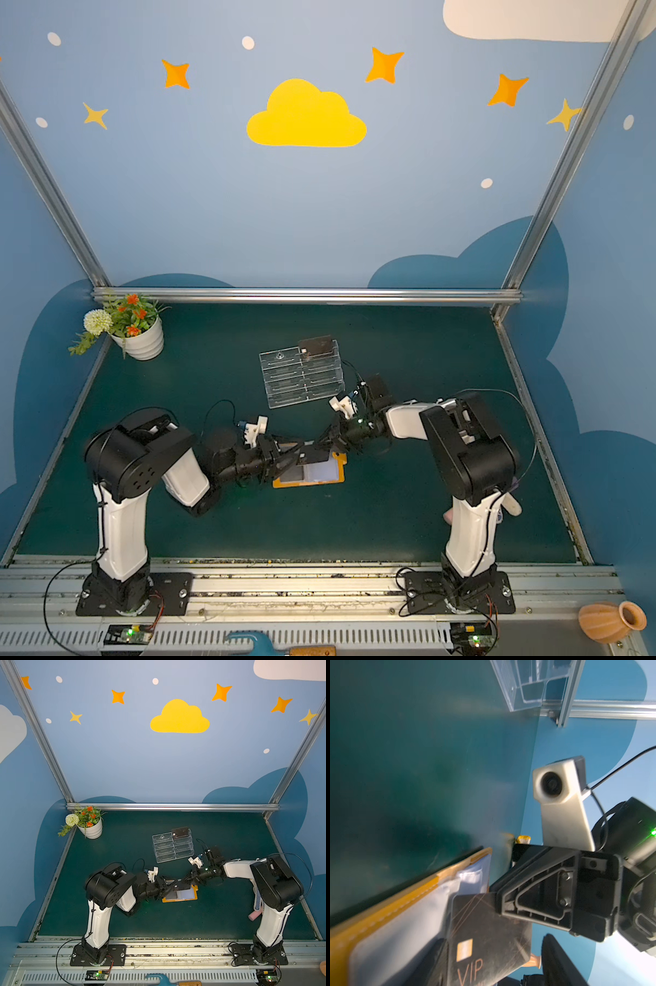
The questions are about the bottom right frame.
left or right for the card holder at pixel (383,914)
Left, I think.
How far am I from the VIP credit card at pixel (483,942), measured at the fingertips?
24 mm, roughly.
